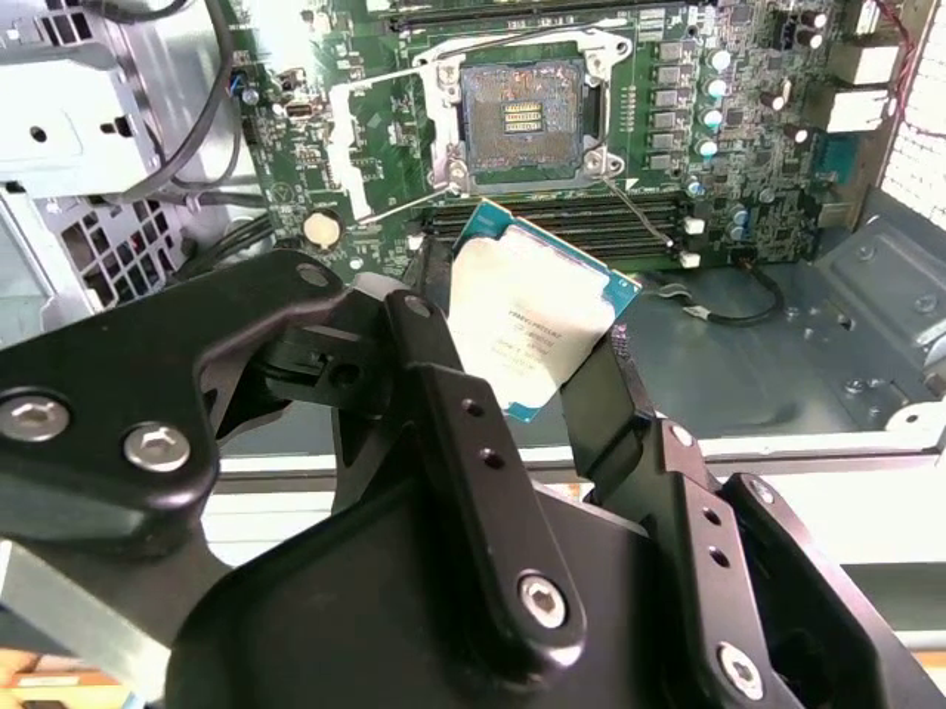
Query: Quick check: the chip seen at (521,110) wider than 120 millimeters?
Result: no
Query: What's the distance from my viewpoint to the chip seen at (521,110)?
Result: 11.3 inches, roughly.
